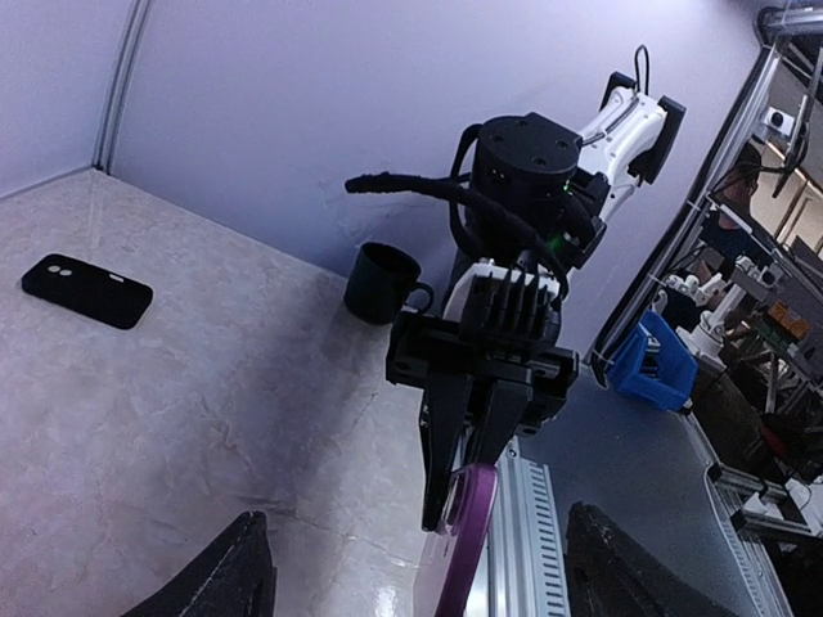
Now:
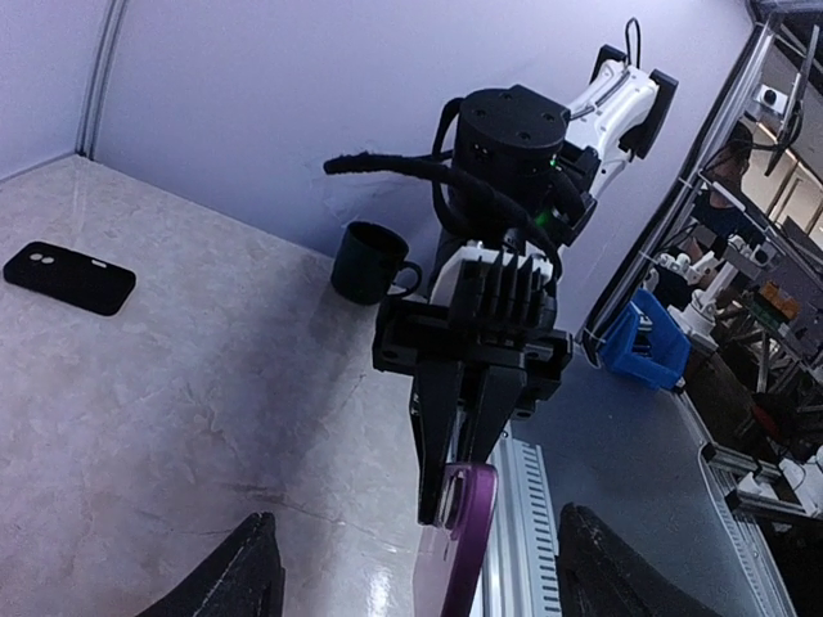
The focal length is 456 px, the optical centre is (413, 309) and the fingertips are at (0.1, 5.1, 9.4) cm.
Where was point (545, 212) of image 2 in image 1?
[558, 236]
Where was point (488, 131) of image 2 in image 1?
[505, 157]
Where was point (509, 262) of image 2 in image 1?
[517, 279]
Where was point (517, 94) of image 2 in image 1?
[533, 121]
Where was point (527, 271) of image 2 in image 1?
[534, 288]
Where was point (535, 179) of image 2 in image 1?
[548, 203]
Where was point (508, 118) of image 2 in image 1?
[524, 145]
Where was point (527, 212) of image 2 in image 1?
[537, 233]
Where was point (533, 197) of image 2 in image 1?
[545, 220]
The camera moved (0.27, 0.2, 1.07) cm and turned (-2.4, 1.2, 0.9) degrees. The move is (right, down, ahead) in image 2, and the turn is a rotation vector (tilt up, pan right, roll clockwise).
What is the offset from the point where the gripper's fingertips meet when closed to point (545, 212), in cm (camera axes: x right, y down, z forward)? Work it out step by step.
In image 1: (558, 236)
Lens distortion: small
Without the rotation = (558, 236) rotated by (2.4, -1.2, -0.9) degrees = (547, 215)
Parallax in y = 215 − 212 = 3 px, too small to triangulate
Estimated depth ≈ 24.9 cm
Right of the camera ≈ 7.6 cm
Down from the camera ≈ -5.5 cm
Offset = (right, down, depth) − fingertips = (7.6, -5.5, 24.9) − (0.1, 5.1, 9.4) = (7.5, -10.6, 15.5) cm
Between the fingers? no
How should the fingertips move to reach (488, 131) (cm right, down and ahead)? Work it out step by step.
In image 1: (505, 157)
Lens distortion: too large to triangulate
Estimated depth ≈ 20.6 cm
Right of the camera ≈ 3.6 cm
Down from the camera ≈ -8.6 cm
Offset = (right, down, depth) − fingertips = (3.6, -8.6, 20.6) − (0.1, 5.1, 9.4) = (3.5, -13.7, 11.2) cm
Between the fingers? no
